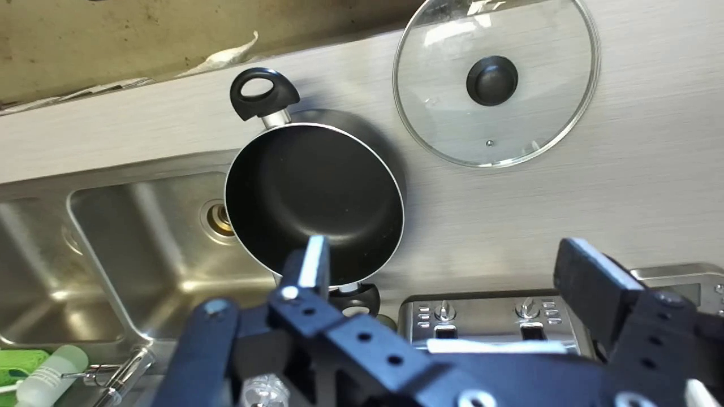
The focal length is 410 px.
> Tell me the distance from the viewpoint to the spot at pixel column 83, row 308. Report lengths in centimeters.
Estimated at 107 centimeters.
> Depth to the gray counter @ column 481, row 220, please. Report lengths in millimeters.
The camera is 639 millimeters from the gray counter @ column 481, row 220.
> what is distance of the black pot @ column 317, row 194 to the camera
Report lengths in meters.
It's roughly 0.66 meters from the lens.
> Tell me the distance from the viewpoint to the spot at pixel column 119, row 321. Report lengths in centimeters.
It's about 100 centimeters away.
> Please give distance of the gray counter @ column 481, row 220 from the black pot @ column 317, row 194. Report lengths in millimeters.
It comes to 259 millimeters.
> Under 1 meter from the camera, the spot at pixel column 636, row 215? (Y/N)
Y.
